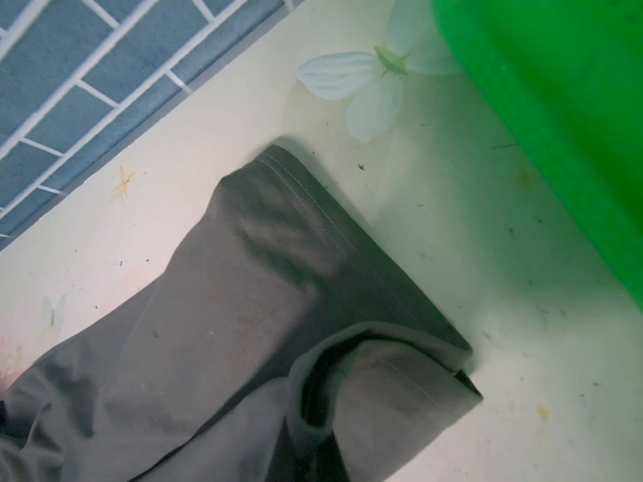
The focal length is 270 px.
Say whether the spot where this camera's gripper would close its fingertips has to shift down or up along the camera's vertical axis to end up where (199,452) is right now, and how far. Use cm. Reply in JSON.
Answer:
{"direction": "down", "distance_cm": 7.1}

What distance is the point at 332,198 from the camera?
173 mm

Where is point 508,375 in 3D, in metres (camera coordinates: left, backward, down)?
(-0.088, -0.133, 0.060)

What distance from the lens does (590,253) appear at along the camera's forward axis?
0.436 ft

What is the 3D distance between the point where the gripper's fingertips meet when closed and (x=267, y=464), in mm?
86

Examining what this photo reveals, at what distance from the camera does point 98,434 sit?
7.15 inches

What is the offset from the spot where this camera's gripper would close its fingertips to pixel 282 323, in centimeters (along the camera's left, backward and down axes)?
(1.6, -6.7, -0.7)

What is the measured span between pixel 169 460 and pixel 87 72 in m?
0.30

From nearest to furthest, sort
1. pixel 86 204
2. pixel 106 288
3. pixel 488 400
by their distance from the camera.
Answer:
pixel 488 400, pixel 106 288, pixel 86 204

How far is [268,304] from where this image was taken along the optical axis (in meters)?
0.16

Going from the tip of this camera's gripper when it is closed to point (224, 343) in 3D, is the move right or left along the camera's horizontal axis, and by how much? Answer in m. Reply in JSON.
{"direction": "left", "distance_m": 0.054}

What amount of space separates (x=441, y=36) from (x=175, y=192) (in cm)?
22.1

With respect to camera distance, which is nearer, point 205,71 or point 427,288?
point 427,288

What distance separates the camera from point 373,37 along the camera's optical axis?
191mm

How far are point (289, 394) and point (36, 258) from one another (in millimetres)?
370

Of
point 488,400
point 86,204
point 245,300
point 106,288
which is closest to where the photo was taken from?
point 488,400

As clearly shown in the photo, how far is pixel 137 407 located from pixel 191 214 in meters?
0.14

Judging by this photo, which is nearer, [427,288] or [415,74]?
[427,288]

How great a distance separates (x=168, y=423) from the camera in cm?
16.9

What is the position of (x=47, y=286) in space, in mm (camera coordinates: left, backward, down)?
(294, -268, 46)

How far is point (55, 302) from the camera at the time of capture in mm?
259

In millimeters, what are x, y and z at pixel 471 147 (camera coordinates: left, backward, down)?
(-82, -158, -48)

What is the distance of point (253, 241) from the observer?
167 mm

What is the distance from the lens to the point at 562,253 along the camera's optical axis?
5.35 inches

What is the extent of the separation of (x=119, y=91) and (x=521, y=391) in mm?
372

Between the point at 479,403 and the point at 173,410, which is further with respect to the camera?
the point at 173,410

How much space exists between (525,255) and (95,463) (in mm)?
305
